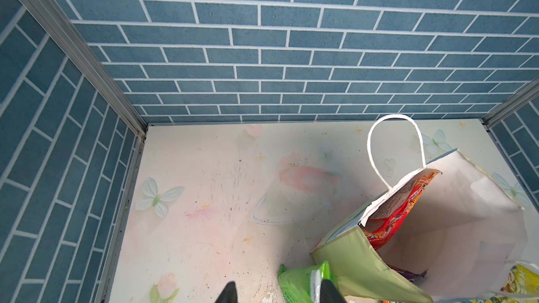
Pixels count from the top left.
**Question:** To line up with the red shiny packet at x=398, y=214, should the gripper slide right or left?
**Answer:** right

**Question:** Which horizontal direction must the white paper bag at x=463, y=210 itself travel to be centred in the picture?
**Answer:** left

